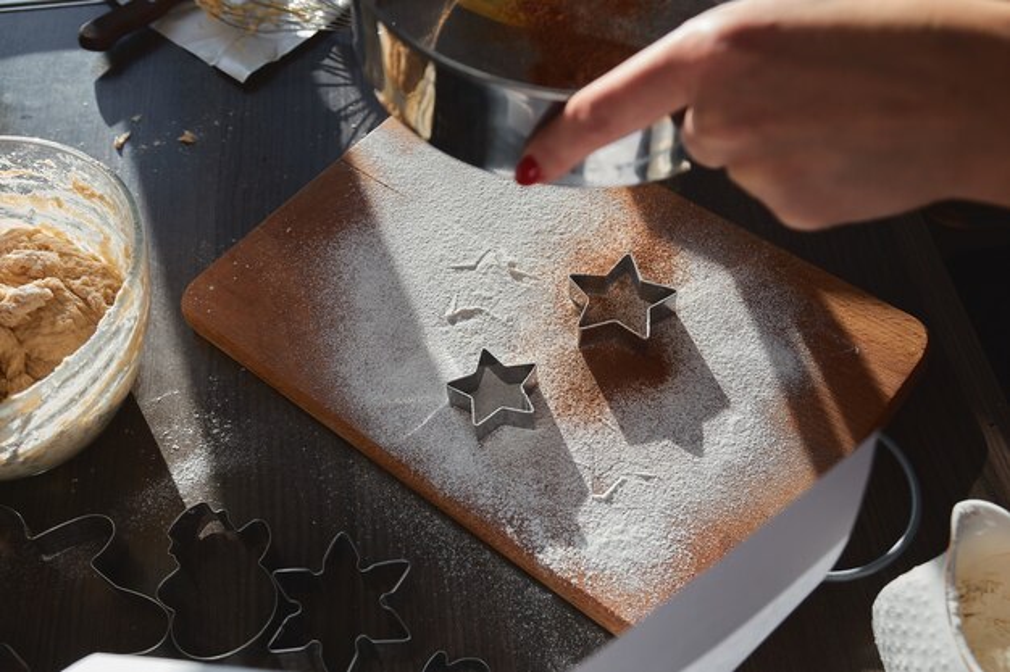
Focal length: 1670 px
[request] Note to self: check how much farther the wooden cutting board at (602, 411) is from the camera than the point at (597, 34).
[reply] 11.2 centimeters
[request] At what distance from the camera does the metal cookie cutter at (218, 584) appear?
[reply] 75.5 centimeters
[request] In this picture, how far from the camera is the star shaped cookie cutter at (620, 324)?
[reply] 81.4 centimeters
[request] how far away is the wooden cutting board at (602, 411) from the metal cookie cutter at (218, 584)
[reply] 19.8 centimeters
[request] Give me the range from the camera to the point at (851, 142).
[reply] 58.5 centimeters
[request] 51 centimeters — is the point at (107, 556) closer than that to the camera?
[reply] no
